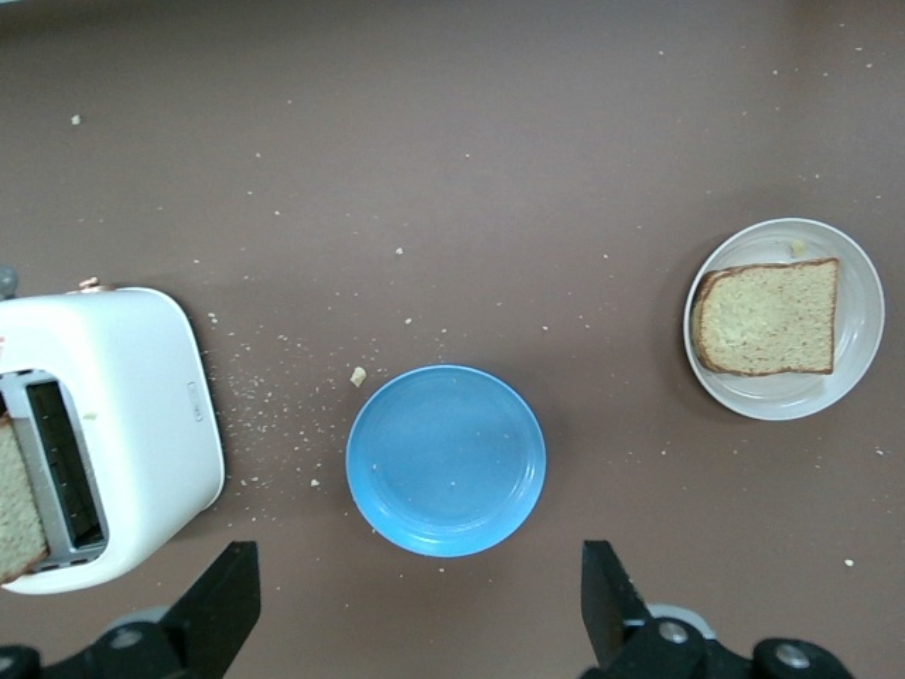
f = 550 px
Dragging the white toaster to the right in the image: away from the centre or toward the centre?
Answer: toward the centre
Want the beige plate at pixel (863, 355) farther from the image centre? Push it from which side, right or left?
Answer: left
